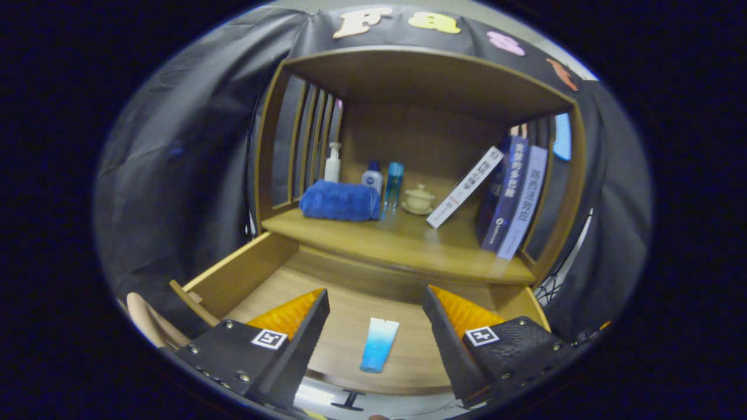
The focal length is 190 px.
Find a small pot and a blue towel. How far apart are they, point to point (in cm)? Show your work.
Small pot: pixel (418, 202), depth ≈ 46.9 cm
Blue towel: pixel (338, 202), depth ≈ 37.0 cm
Offset in the image plane ≈ 17.9 cm
Depth offset = 46.9 − 37.0 = 9.9 cm
Straight-line distance = √(offset in the image plane² + depth offset²) = √(17.9² + 9.9²) = 20.5 cm
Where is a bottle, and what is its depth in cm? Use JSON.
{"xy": [333, 161], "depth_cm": 49.9}
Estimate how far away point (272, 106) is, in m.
0.25
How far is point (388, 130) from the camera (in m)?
0.52
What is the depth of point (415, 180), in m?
0.56
